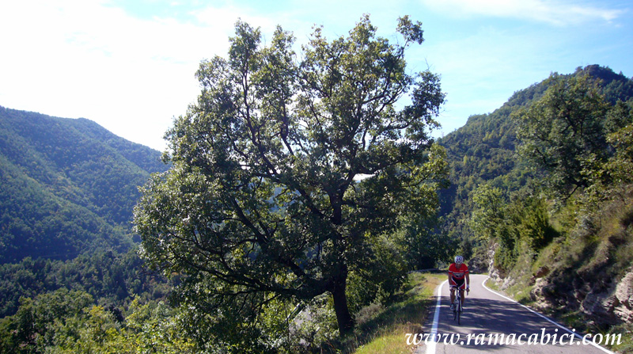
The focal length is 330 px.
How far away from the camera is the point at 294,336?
1442 centimetres

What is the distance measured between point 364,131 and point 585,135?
17207 mm

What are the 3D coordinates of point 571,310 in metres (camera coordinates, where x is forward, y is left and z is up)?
(10.20, -7.81, -4.09)

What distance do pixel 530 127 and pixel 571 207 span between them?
12482 millimetres

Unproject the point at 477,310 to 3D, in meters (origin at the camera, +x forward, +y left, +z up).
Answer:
(11.71, -5.66, -4.67)

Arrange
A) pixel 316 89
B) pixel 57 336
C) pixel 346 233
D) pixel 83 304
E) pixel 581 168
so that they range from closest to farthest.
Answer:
pixel 346 233 → pixel 316 89 → pixel 581 168 → pixel 57 336 → pixel 83 304

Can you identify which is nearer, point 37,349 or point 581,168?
point 581,168

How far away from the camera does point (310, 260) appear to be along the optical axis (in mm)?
13062

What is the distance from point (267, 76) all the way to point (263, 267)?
288 inches

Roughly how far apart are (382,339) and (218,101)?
33.7ft

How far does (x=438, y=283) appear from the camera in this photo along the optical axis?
102 ft

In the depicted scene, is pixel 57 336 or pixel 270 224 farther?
pixel 57 336

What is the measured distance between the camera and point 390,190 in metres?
13.2

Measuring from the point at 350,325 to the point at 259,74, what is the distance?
1093 centimetres

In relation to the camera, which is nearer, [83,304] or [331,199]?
[331,199]

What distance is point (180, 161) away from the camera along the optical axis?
41.0 feet

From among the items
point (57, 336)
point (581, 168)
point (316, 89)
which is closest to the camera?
point (316, 89)

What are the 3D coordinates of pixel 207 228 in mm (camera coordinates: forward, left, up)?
(11180, 3648, -1725)

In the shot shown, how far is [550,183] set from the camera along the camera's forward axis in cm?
2186

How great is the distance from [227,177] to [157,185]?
2.39m

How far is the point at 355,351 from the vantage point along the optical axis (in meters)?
8.13

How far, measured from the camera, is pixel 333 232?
39.8 feet

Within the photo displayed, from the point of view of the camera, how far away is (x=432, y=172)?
14195 millimetres
